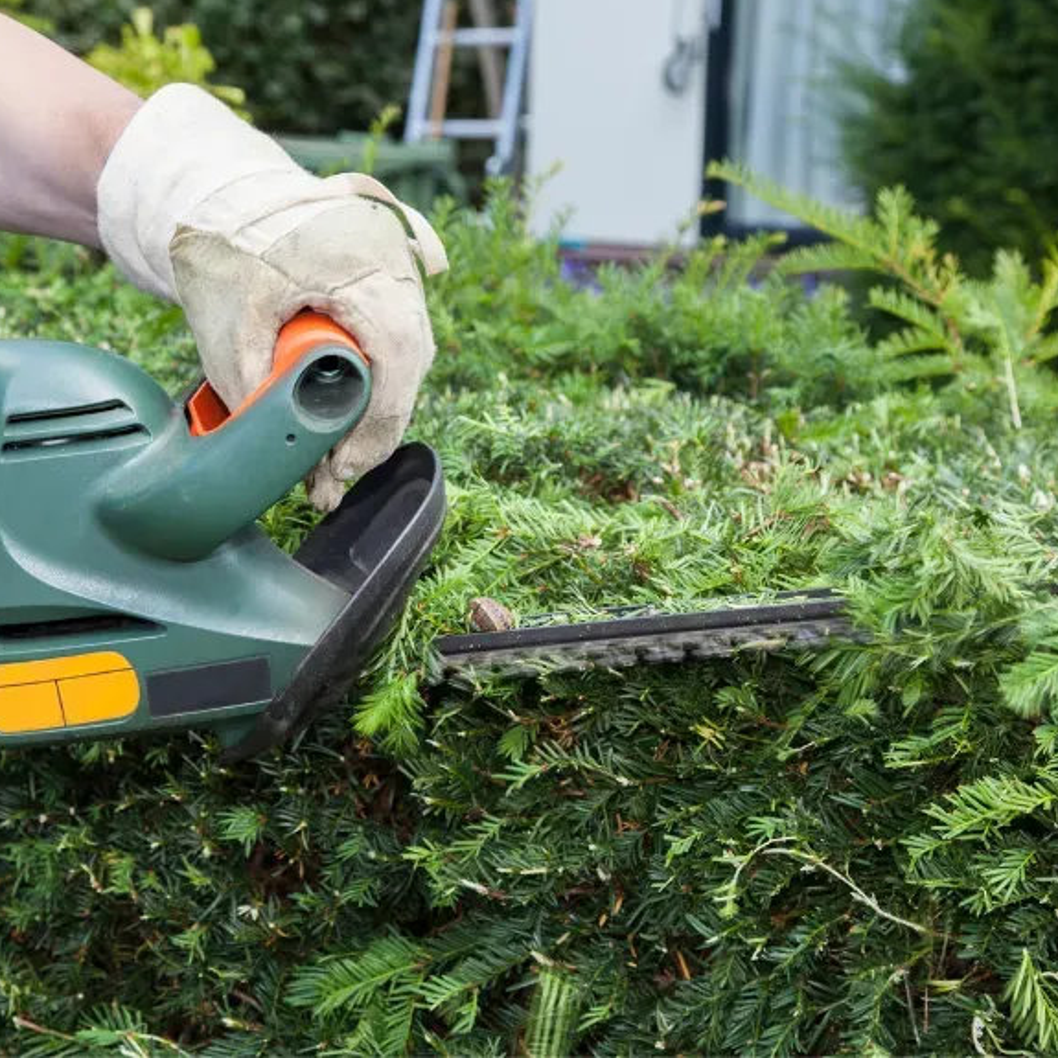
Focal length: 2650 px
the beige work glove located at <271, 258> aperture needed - 0.102 metres
